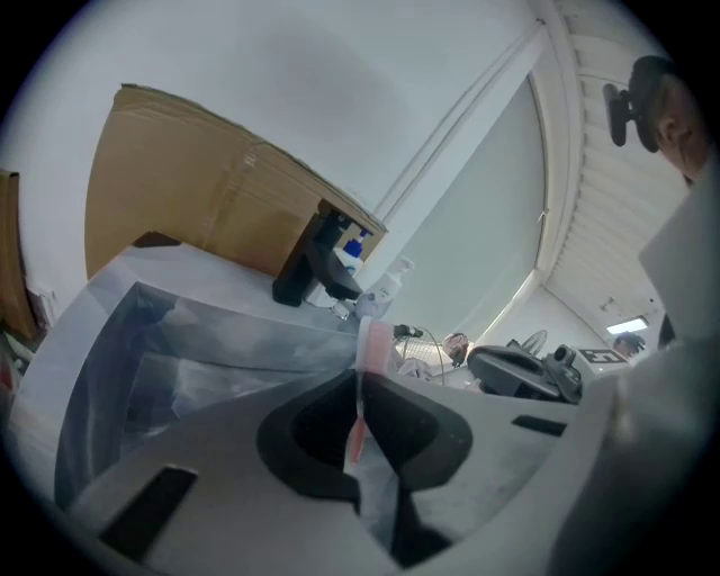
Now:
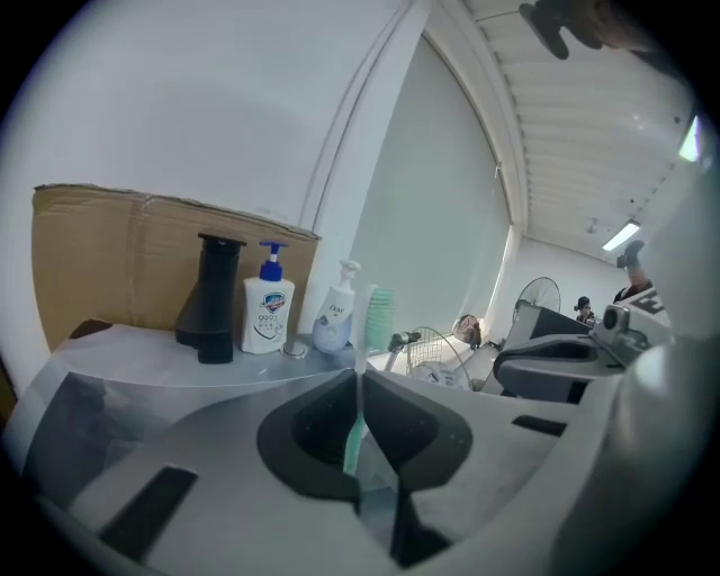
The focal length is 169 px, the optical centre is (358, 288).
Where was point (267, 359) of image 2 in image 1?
[322, 312]
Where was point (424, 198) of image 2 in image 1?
[469, 218]
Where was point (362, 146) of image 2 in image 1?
[446, 166]
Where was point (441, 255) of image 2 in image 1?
[462, 273]
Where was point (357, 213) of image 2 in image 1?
[420, 219]
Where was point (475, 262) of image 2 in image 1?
[488, 290]
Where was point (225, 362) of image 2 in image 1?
[294, 306]
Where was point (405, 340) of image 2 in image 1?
[411, 333]
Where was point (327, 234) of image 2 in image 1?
[393, 229]
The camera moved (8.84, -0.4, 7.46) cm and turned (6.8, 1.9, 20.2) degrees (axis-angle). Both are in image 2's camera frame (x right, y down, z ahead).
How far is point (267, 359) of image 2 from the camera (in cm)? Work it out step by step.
Same point in image 1: (322, 312)
Lens distortion: too large to triangulate
Estimated depth: about 23.0 cm
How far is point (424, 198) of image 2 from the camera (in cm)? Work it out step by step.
Same point in image 1: (469, 218)
Lens distortion: too large to triangulate
Estimated depth: about 82.8 cm
